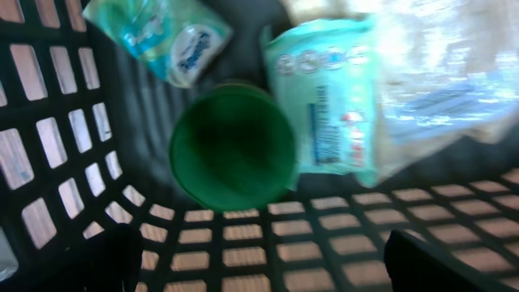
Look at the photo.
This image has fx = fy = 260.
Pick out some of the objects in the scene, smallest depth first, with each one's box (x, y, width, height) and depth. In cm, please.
- teal snack wrapper: [83, 0, 149, 88]; 16.5 cm
- black plastic basket: [0, 0, 519, 291]; 17.3 cm
- teal snack wrapper: [261, 17, 117, 170]; 17.5 cm

